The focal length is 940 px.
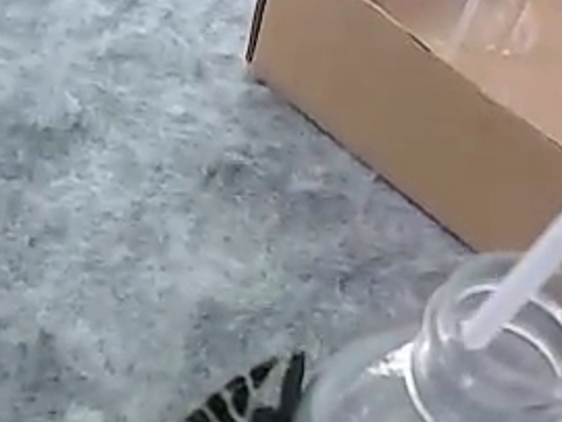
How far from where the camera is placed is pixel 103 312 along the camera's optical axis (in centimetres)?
22.0

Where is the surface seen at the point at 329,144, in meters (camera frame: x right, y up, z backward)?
(0.013, 0.018, -0.259)

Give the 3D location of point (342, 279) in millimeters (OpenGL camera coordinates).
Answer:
(15, -17, -235)

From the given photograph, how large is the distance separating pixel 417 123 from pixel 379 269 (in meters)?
0.039

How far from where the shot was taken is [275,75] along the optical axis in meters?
0.262

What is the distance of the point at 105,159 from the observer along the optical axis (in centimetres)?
24.6

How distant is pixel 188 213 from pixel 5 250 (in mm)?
42

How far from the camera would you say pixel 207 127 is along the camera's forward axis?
0.834 ft

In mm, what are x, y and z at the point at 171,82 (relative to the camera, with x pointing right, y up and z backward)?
(-29, 35, -263)

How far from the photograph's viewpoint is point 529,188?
227 millimetres

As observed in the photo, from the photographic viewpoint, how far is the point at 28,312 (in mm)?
221

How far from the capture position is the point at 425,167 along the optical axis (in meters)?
0.244

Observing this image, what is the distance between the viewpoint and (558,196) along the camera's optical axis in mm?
222

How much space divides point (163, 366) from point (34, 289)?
0.036 meters

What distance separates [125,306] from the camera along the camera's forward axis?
0.726ft
